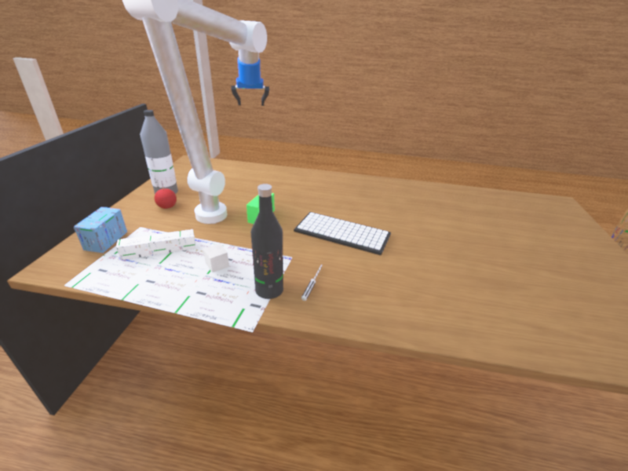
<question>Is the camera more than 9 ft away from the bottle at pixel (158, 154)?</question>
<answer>No</answer>
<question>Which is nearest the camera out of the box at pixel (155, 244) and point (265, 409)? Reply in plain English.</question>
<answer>The box at pixel (155, 244) is closest.</answer>
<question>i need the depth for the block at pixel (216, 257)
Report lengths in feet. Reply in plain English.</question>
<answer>3.1 ft.</answer>
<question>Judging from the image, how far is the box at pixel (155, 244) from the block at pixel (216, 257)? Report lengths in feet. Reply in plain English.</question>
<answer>I'd say 0.7 ft.</answer>
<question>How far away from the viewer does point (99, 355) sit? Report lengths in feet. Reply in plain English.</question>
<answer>I'd estimate 5.0 ft.</answer>
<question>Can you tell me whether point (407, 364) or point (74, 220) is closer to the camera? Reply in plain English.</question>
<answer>Point (74, 220), by the look of it.</answer>
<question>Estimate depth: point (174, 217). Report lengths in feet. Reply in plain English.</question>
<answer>Maybe 4.0 ft.</answer>
